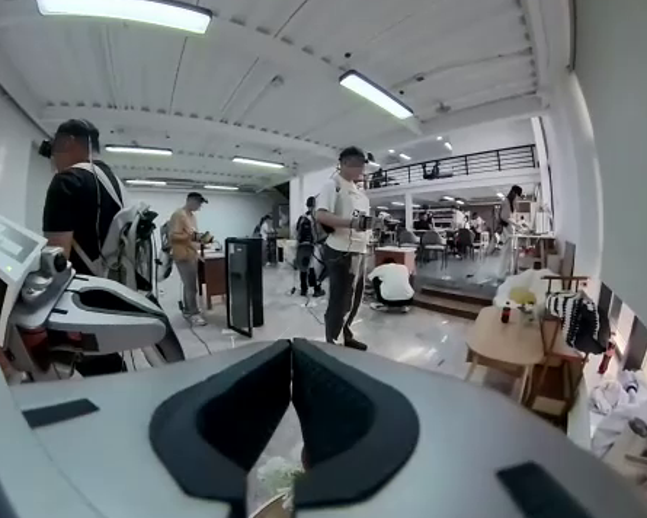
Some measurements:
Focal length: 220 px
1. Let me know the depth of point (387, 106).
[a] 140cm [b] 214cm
b
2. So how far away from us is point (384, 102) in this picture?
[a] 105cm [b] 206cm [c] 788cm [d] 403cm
b
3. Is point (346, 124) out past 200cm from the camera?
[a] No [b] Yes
b
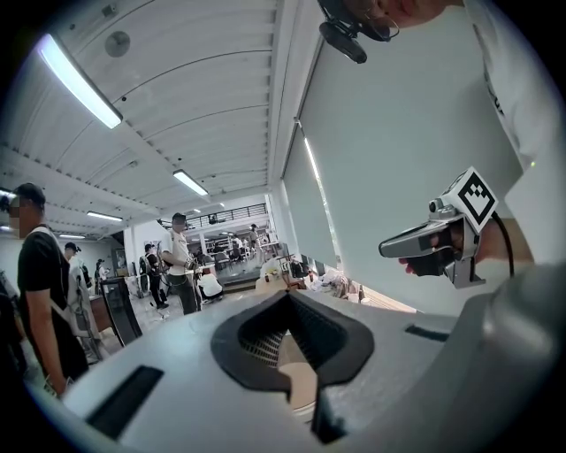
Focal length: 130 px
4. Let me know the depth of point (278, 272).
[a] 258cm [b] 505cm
a
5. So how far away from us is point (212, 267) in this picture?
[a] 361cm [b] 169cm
a
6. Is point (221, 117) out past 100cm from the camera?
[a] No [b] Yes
b
